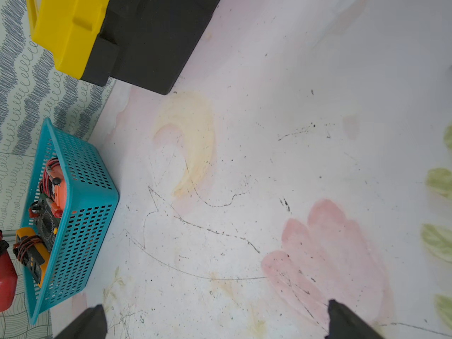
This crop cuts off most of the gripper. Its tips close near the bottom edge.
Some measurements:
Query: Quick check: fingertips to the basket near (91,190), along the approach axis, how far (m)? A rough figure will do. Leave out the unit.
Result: 0.31
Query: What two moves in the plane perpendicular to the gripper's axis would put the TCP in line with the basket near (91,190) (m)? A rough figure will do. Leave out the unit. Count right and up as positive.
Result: -0.22, -0.11
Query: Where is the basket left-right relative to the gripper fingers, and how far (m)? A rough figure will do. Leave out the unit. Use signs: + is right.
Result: -0.22
